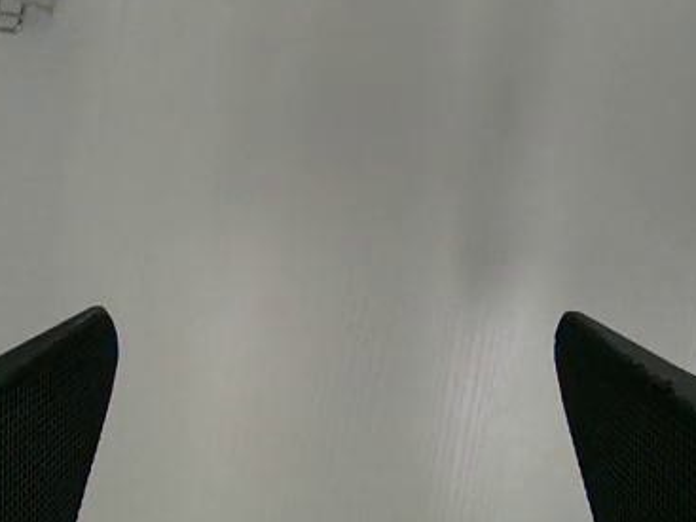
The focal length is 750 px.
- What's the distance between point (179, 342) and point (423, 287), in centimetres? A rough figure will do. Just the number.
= 16
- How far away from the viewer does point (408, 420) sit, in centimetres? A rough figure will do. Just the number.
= 43
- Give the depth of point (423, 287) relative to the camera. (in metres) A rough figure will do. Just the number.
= 0.42
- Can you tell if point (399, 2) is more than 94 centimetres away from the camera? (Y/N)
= N
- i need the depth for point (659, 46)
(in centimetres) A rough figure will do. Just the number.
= 38
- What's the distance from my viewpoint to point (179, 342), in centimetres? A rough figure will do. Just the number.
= 47
